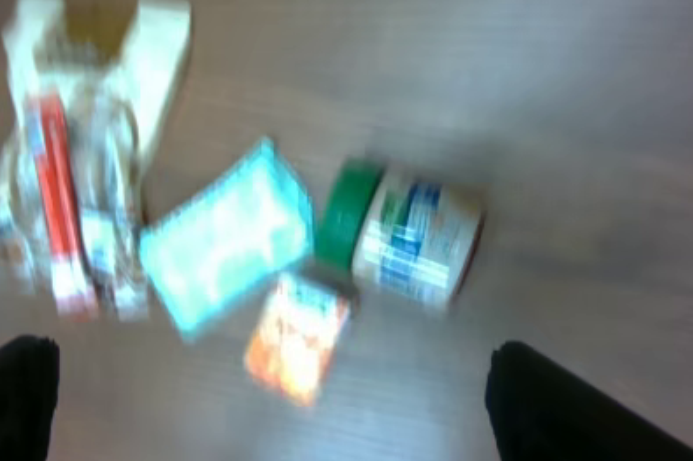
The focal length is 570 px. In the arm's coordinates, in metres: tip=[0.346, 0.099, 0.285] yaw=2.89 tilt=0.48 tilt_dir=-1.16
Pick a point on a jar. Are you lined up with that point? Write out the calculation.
Jar: pixel (399, 228)
Spot straight below the gripper: (406, 197)
Offset right in the image ≈ -0.003 m
Offset up in the image ≈ -0.016 m
Image right, in the arm's axes = (cos(yaw), sin(yaw)) = (cos(2.89), sin(2.89)) = (-0.969, 0.249)
Image up, in the arm's axes = (-sin(yaw), cos(yaw)) = (-0.249, -0.969)
Move = offset right × image right + offset up × image up = -0.003 × (-0.969, 0.249) + (-0.016) × (-0.249, -0.969) = (0.007, 0.015) m
New position = tip + move = (0.346, 0.099) + (0.007, 0.015) = (0.353, 0.114) m
Length of the move = √(0.007² + 0.015²) = 0.017 m
Lined up (within 0.02 m)? 0.017 < 0.02, so yes
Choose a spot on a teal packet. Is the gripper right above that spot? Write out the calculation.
Teal packet: pixel (232, 237)
Spot straight below the gripper: (406, 197)
Offset right in the image ≈ -0.120 m
Offset up in the image ≈ -0.037 m
Image right, in the arm's axes = (cos(yaw), sin(yaw)) = (cos(2.89), sin(2.89)) = (-0.969, 0.249)
Image up, in the arm's axes = (-sin(yaw), cos(yaw)) = (-0.249, -0.969)
Move = offset right × image right + offset up × image up = -0.120 × (-0.969, 0.249) + (-0.037) × (-0.249, -0.969) = (0.125, 0.006) m
New position = tip + move = (0.346, 0.099) + (0.125, 0.006) = (0.471, 0.105) m
Length of the move = √(0.125² + 0.006²) = 0.125 m
Lined up (within 0.02 m)? 0.125 ≥ 0.02, so no
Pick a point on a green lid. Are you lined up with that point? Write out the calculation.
Green lid: pixel (360, 176)
Spot straight below the gripper: (406, 197)
Offset right in the image ≈ -0.029 m
Offset up in the image ≈ 0.010 m
Image right, in the arm's axes = (cos(yaw), sin(yaw)) = (cos(2.89), sin(2.89)) = (-0.969, 0.249)
Image up, in the arm's axes = (-sin(yaw), cos(yaw)) = (-0.249, -0.969)
Move = offset right × image right + offset up × image up = -0.029 × (-0.969, 0.249) + 0.010 × (-0.249, -0.969) = (0.026, -0.017) m
New position = tip + move = (0.346, 0.099) + (0.026, -0.017) = (0.372, 0.082) m
Length of the move = √(0.026² + (-0.017)²) = 0.031 m
Lined up (within 0.02 m)? 0.031 ≥ 0.02, so no
